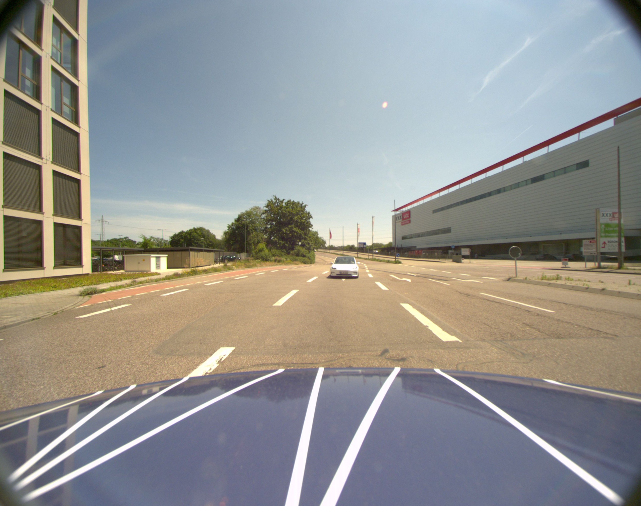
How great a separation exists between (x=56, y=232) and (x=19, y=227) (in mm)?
2172

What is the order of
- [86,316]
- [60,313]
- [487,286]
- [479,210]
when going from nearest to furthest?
[86,316] → [60,313] → [487,286] → [479,210]

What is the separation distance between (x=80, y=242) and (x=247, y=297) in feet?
57.9

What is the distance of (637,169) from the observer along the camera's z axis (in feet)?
140

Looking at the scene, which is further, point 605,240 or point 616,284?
point 605,240

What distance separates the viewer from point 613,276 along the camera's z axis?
61.5 feet

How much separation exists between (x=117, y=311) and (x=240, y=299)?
149 inches

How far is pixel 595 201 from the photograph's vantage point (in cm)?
4873

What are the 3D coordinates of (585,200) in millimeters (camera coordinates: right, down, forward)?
(59199, -12279, 50438)

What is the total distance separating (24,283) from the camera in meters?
12.6

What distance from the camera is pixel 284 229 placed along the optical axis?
45.4 meters

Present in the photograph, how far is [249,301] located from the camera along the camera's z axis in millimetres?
8168

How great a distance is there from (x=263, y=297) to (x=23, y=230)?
16701 millimetres

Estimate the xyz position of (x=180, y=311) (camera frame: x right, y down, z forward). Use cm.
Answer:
(-438, 174, 698)

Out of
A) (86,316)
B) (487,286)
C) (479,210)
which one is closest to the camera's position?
(86,316)

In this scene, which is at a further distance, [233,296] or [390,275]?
[390,275]

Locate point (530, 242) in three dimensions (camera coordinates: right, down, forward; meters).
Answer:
(53.41, -3.27, 57.59)

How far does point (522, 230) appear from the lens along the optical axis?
64.4 meters

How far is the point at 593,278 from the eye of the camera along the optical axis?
58.8 ft

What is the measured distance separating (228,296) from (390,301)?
642cm

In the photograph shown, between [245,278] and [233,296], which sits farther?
[245,278]

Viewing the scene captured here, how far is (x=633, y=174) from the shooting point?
142 feet

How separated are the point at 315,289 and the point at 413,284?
647 cm
